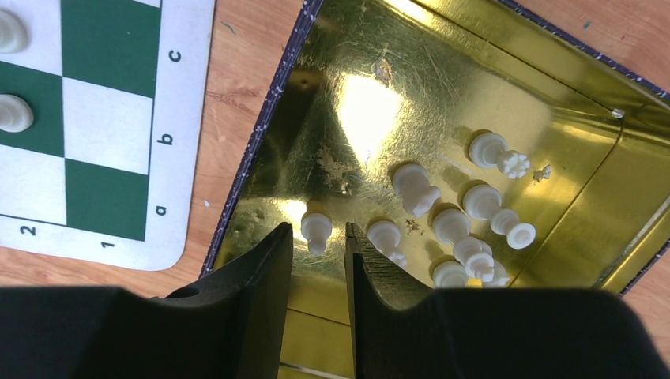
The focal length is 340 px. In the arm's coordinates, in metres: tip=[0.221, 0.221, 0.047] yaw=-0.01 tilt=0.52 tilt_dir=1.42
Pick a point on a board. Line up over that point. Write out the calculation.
Board: pixel (107, 73)
Going straight down, the gripper lands at: (316, 208)
Gap right in the image ≈ -0.088 m
Gap up in the image ≈ 0.066 m
Image right, in the arm's axes = (cos(yaw), sin(yaw)) = (cos(-0.01), sin(-0.01)) = (1.000, -0.010)
Image up, in the arm's axes = (-sin(yaw), cos(yaw)) = (0.010, 1.000)
Move = gap right × image right + gap up × image up = -0.088 × (1.000, -0.010) + 0.066 × (0.010, 1.000) = (-0.087, 0.067) m
Goal = tip + move = (0.221, 0.221) + (-0.087, 0.067) = (0.134, 0.288) m
Distance to move = √((-0.087)² + 0.067²) = 0.110 m
Lined up already (within 0.02 m)? 0.110 ≥ 0.02, so no
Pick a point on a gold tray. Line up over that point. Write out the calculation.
Gold tray: pixel (422, 73)
Going straight down, the gripper lands at: (316, 208)
Gap right in the image ≈ 0.049 m
Gap up in the image ≈ 0.065 m
Image right, in the arm's axes = (cos(yaw), sin(yaw)) = (cos(-0.01), sin(-0.01)) = (1.000, -0.010)
Image up, in the arm's axes = (-sin(yaw), cos(yaw)) = (0.010, 1.000)
Move = gap right × image right + gap up × image up = 0.049 × (1.000, -0.010) + 0.065 × (0.010, 1.000) = (0.050, 0.065) m
Goal = tip + move = (0.221, 0.221) + (0.050, 0.065) = (0.271, 0.286) m
Distance to move = √(0.050² + 0.065²) = 0.082 m
Lined up already (within 0.02 m)? 0.082 ≥ 0.02, so no
